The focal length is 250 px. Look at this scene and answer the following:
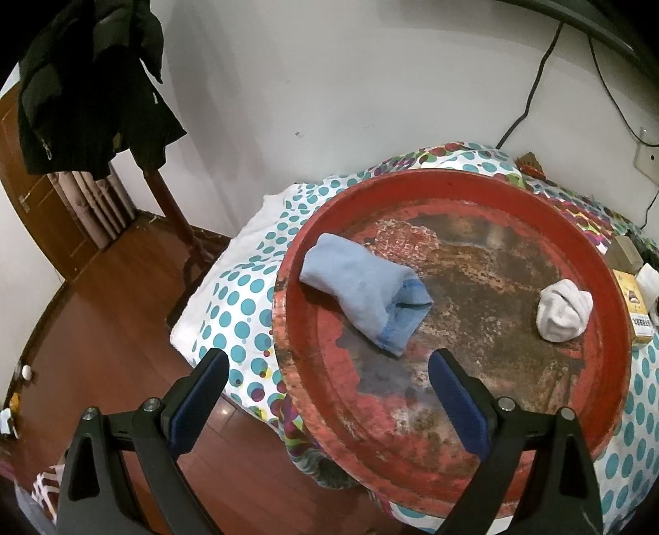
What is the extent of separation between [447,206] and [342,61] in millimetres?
363

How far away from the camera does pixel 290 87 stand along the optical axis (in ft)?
1.476

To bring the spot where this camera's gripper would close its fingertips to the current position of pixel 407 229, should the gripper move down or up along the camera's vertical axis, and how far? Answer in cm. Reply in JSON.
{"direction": "up", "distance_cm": 8.7}

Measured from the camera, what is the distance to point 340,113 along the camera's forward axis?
0.456 meters

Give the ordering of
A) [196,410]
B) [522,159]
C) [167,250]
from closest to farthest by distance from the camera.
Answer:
[196,410] → [522,159] → [167,250]

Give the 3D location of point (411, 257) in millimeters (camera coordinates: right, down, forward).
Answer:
(78, -21, 230)

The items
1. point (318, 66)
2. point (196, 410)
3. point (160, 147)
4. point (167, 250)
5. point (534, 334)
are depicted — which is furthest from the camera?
point (167, 250)

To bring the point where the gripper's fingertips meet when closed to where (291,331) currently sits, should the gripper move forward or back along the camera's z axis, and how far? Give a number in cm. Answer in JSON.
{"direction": "forward", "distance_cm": 3.0}

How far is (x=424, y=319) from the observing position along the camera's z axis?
18.6cm

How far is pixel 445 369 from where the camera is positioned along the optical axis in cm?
9.0

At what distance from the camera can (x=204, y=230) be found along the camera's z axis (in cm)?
125.0

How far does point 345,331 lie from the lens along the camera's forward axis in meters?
0.190

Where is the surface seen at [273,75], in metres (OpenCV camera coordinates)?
(-0.127, -0.473, 0.438)

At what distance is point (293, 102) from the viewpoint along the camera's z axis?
47.9cm

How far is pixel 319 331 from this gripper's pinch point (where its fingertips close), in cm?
6.2

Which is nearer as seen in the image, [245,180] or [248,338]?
[248,338]

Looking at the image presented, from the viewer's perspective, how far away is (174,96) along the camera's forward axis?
23.80 inches

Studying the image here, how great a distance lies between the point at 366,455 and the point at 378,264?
0.408 feet

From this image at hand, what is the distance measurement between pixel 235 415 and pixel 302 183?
0.778 m

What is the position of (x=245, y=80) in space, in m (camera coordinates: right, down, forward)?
(-0.210, -0.506, 0.472)

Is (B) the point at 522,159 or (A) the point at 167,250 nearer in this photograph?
(B) the point at 522,159

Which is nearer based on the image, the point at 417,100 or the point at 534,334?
the point at 534,334

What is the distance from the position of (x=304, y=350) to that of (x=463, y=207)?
249 mm

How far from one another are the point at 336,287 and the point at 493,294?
140 mm

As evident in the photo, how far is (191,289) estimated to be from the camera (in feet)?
1.526

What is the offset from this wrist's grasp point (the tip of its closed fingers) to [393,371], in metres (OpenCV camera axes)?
(0.045, 0.029, 0.033)

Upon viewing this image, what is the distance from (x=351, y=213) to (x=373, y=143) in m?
0.316
